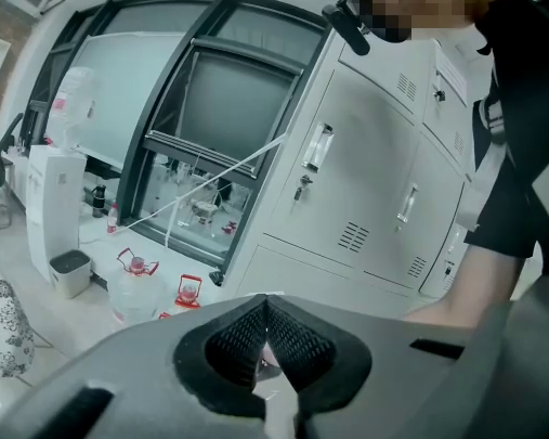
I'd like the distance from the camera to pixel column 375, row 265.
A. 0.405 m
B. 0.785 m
A
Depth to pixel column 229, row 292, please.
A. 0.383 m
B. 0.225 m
A
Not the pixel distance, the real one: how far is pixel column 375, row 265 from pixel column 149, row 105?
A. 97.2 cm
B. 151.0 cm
B
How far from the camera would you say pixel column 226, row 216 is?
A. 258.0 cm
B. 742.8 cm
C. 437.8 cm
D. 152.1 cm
D
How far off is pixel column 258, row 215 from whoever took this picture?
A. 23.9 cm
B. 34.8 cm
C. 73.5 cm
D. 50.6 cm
B
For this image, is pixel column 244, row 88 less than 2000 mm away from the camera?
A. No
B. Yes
B
